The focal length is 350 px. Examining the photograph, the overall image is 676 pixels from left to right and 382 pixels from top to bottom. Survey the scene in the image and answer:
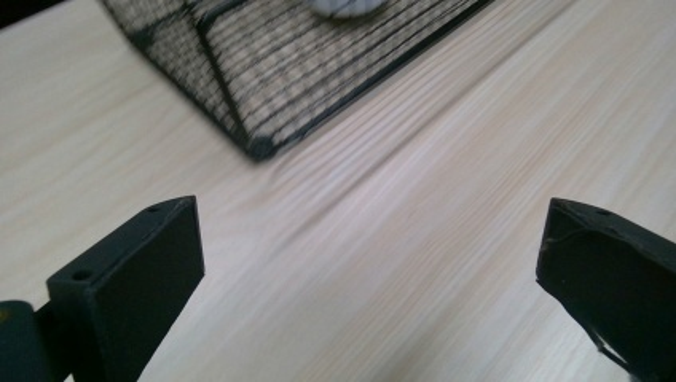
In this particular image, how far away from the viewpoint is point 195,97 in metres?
0.255

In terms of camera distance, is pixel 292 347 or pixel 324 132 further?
pixel 324 132

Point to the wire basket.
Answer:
(259, 145)

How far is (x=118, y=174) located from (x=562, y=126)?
0.290 meters

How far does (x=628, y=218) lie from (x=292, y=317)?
0.601 feet

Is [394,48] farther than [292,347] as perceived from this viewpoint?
Yes

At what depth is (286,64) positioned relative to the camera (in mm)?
273

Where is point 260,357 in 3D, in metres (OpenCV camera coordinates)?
(-0.036, 0.078, 0.161)

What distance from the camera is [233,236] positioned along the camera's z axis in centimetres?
19.6

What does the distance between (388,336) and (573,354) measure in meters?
0.081

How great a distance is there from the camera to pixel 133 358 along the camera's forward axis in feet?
0.210

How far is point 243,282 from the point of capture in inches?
7.14

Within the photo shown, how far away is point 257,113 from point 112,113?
11.6 cm

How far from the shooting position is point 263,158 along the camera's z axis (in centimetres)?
22.3

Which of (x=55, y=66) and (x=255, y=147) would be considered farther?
(x=55, y=66)

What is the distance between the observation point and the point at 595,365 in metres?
0.148

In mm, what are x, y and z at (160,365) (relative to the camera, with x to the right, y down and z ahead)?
(-84, 83, 163)

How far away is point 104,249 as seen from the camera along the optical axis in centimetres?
6.5
